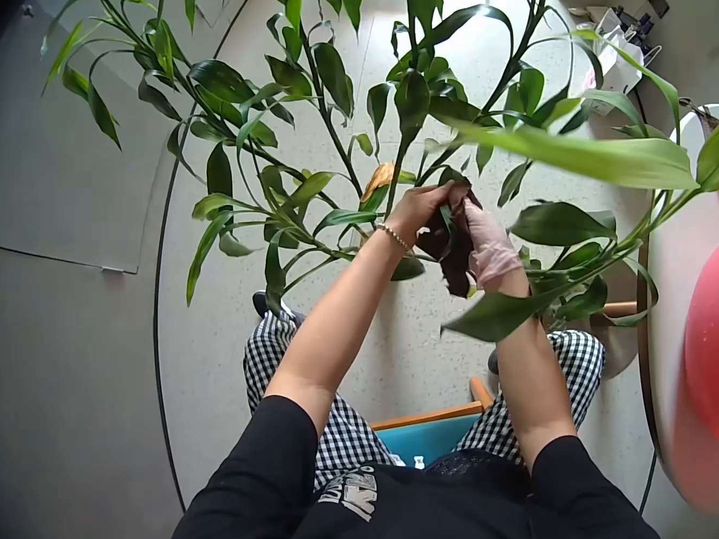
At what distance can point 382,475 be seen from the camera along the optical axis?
0.294m

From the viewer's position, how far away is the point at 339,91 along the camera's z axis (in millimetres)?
523

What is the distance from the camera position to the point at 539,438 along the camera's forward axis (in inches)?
11.45

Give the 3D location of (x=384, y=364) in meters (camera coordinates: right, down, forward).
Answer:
(0.073, 0.296, 1.002)

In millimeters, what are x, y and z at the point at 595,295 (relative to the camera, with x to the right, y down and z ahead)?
(243, 24, 279)

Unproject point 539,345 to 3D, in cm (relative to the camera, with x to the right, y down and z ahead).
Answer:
(20.5, 8.8, 33.5)

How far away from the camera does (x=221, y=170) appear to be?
18.54 inches

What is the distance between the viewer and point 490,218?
1.316 feet

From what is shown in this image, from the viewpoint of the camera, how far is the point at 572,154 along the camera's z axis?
0.112 meters

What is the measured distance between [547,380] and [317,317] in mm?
265

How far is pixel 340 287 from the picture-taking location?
0.362 metres

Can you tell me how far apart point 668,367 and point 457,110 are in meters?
0.419

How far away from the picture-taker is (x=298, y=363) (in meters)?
0.323

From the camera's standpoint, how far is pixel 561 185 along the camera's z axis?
0.968 m
